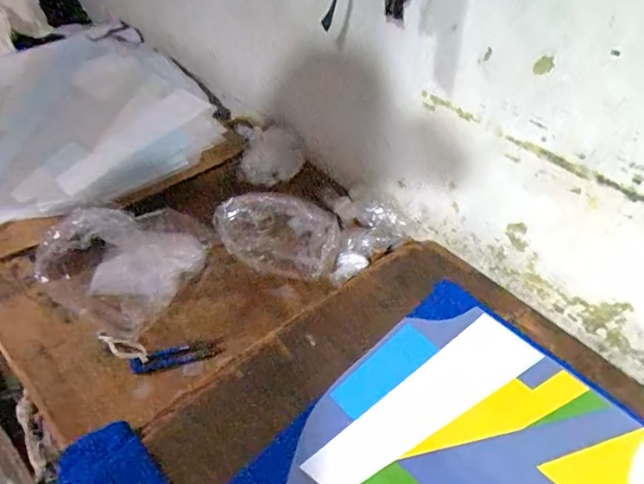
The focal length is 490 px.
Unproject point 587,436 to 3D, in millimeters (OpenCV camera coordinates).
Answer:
(327, 240, 604)

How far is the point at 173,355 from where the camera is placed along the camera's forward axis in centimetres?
68.7

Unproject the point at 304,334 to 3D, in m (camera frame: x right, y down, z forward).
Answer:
(-0.025, 0.130, 0.696)

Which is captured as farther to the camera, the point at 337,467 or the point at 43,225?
the point at 43,225

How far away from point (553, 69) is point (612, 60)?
6.3 centimetres

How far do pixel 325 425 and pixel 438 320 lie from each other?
0.23 metres

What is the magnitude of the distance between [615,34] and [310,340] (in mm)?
504

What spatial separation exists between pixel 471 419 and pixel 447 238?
1.007ft

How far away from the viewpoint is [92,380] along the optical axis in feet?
2.16

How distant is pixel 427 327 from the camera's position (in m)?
0.70

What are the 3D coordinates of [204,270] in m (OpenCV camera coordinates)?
(-0.188, 0.045, 0.780)

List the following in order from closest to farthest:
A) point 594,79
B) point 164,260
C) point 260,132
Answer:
1. point 594,79
2. point 164,260
3. point 260,132

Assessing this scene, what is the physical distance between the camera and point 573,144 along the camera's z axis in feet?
1.90

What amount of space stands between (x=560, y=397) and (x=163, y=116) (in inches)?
31.21

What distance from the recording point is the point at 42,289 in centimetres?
69.8

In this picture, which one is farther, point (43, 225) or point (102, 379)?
point (43, 225)

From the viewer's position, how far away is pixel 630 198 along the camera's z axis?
563mm

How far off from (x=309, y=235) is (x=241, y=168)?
20.4cm

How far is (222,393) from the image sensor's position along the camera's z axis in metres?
0.63

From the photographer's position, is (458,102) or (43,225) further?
(43,225)

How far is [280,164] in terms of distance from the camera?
930 millimetres

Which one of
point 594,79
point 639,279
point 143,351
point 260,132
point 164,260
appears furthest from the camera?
point 260,132

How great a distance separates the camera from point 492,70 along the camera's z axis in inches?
23.89
